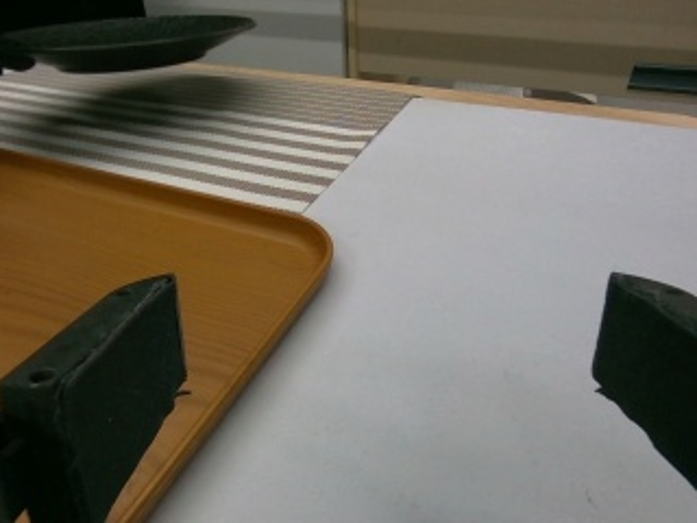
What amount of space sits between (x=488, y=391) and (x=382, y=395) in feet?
0.13

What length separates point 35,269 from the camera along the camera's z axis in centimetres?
23.2

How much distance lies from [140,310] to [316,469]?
0.09m

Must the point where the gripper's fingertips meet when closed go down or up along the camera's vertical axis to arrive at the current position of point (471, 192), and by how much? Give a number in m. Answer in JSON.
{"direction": "up", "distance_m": 0.051}

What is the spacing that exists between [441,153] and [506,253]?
0.392 feet

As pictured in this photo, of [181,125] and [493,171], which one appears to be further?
[181,125]

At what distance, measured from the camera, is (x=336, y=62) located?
149.3cm

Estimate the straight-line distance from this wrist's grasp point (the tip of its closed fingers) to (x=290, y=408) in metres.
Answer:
0.08

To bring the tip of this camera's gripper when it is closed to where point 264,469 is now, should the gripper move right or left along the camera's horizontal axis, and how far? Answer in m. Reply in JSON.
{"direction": "left", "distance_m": 0.035}

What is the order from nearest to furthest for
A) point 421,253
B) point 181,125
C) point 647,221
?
point 421,253
point 647,221
point 181,125

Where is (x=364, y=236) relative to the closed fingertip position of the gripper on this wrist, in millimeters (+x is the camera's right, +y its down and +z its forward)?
(0, -22, 142)

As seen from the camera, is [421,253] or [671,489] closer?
[671,489]

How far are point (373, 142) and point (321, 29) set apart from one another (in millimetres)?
1270

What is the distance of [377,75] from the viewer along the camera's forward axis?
1.50 metres

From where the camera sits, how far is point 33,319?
203 millimetres

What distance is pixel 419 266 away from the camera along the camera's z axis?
0.23 metres

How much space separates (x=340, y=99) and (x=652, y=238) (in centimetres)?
28.0

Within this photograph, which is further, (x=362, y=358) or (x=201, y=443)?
(x=362, y=358)

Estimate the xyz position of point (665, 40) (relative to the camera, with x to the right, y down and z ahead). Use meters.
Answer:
(0.768, -0.536, 1.139)

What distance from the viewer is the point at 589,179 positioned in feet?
0.99

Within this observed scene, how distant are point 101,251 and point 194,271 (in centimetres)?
5.6

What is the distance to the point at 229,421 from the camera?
0.16 m

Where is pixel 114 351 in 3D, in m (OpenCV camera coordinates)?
(-0.035, 0.014, 0.071)

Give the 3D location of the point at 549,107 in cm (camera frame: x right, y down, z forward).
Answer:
(17.9, -13.7, 41.9)

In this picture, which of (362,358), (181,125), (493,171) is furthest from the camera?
(181,125)

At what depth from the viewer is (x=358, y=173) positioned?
312mm

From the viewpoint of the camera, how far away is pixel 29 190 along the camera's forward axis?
298 millimetres
